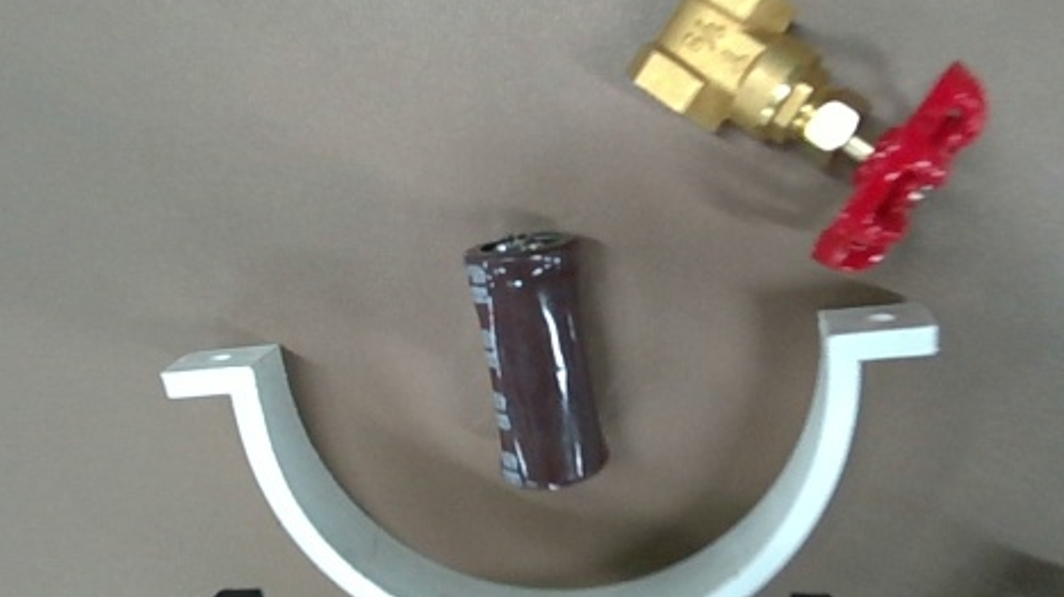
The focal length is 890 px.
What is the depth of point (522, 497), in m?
0.257
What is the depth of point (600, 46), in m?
0.222
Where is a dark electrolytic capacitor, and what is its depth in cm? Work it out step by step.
Location: (538, 361)
Edges: (519, 233), (554, 488)
Size in the image = sqrt((554 - 519)^2 + (488 - 233)^2) = 257 px
Real size ≈ 6.5 cm
Distance from the camera = focal length * real size / size in the image = 890 * 6.5 / 257 = 22.5 cm
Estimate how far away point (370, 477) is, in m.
0.260
